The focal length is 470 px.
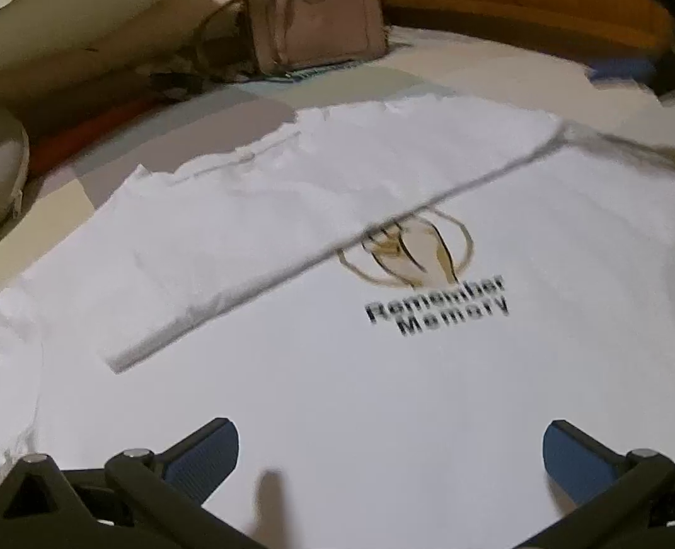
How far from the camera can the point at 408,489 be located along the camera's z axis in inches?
6.09

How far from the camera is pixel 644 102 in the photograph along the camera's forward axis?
1.537 ft

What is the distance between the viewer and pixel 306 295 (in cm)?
24.4

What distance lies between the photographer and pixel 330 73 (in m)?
0.612

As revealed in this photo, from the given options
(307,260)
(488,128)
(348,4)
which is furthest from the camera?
(348,4)

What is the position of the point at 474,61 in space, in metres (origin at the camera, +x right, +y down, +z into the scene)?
(0.195, -0.323, 0.631)

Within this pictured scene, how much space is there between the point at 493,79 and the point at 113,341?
53.1cm

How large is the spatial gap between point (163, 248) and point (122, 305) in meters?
0.054

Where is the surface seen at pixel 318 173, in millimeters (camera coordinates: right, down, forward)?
(-15, -77, 354)

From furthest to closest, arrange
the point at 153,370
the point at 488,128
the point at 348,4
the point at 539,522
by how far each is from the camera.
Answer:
1. the point at 348,4
2. the point at 488,128
3. the point at 153,370
4. the point at 539,522

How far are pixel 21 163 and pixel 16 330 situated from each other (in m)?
0.255

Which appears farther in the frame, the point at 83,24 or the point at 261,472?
the point at 83,24

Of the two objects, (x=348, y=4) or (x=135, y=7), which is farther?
(x=348, y=4)

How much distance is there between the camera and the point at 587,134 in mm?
385

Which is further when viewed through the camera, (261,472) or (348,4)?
(348,4)

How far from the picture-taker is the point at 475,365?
19.6cm

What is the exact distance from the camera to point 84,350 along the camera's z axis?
9.05 inches

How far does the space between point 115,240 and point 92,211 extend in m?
0.077

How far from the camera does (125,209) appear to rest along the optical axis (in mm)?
345

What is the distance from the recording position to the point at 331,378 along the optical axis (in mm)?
200

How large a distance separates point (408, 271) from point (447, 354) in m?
0.062

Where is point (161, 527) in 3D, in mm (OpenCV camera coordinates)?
(-32, 43, 69)

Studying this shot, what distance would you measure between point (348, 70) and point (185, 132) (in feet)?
0.842
